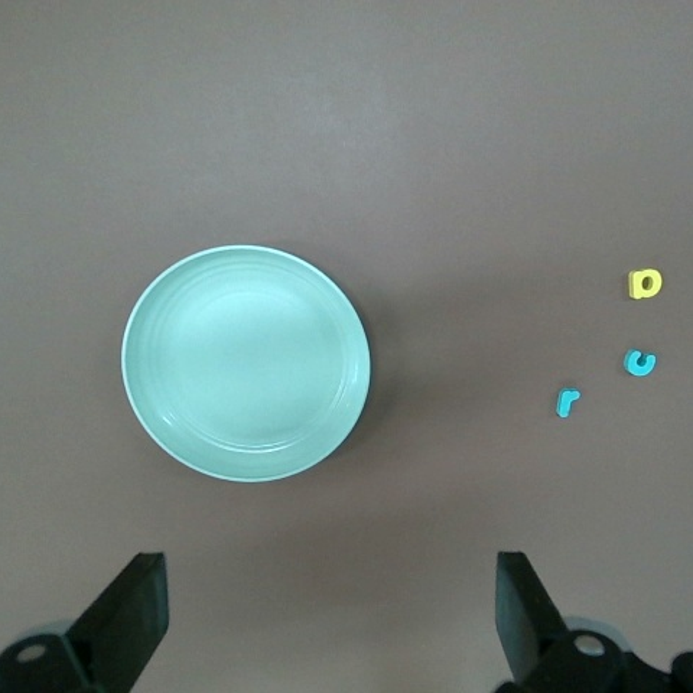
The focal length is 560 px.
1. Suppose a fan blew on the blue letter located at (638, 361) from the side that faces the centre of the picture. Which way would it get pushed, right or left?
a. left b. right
b.
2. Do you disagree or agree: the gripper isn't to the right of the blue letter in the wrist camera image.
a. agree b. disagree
a.
